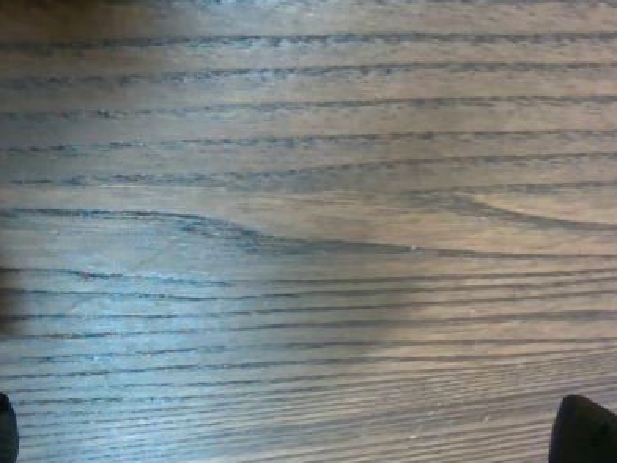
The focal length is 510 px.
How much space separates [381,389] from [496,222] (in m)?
0.058

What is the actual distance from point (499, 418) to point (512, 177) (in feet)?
0.312

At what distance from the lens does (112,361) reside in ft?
0.376

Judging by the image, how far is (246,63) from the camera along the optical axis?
0.307 ft

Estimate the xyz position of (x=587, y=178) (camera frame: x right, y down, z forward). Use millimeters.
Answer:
(72, -14, 137)

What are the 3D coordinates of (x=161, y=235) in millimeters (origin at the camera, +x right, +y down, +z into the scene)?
(-31, 1, 104)

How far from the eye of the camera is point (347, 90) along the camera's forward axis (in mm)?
103

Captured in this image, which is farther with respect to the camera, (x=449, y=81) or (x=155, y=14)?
(x=449, y=81)

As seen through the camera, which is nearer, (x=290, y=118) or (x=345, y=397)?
(x=290, y=118)

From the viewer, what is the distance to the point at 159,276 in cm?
10.8

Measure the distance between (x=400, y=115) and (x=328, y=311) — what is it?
0.051 meters

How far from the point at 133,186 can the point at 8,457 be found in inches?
2.20

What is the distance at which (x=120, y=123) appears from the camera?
3.57 inches

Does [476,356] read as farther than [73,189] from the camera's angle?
Yes

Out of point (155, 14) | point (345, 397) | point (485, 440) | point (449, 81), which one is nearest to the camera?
point (155, 14)

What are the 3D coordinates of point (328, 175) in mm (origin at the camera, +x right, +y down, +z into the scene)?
(4, -12, 111)

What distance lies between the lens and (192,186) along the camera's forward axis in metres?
0.101

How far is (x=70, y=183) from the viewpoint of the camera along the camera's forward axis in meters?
0.093

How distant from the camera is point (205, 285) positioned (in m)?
0.113

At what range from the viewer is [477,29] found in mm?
106

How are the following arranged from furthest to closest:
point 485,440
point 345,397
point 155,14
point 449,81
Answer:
point 485,440, point 345,397, point 449,81, point 155,14

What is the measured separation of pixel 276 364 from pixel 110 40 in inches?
3.37

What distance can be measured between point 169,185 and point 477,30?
70 millimetres
